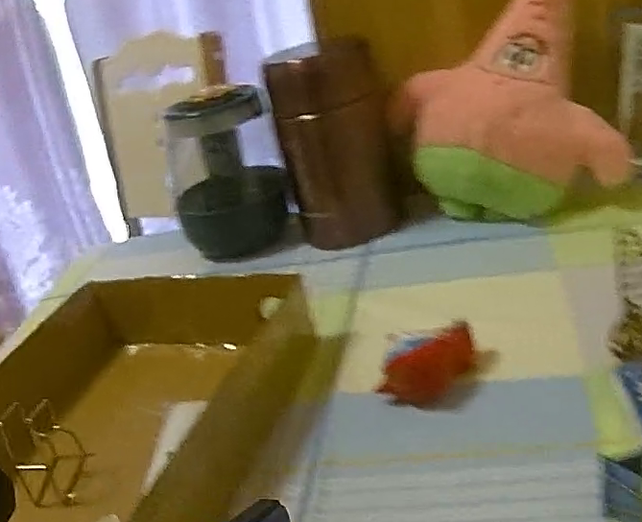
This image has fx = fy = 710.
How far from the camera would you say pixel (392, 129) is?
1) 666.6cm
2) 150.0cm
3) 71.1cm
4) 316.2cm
3
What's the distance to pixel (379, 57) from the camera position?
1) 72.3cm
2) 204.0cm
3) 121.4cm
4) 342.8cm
1
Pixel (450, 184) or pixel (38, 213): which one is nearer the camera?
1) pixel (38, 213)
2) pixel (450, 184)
2
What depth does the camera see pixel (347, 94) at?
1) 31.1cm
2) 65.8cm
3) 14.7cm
2
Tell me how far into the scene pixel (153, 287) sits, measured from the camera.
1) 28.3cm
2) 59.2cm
2
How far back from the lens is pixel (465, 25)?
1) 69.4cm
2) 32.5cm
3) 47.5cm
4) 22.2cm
1
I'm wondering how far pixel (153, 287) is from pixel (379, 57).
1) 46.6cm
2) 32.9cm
2
